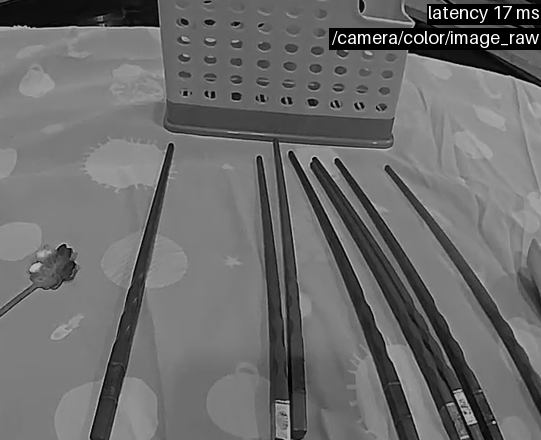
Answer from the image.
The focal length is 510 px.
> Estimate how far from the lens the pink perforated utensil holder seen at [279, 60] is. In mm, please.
361 mm
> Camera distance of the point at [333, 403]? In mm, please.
223 mm
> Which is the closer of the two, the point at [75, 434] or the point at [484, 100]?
the point at [75, 434]
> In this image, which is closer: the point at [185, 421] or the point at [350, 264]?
the point at [185, 421]
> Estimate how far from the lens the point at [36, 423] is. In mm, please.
190 mm
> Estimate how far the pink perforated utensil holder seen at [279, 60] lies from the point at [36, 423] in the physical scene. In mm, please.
287 mm
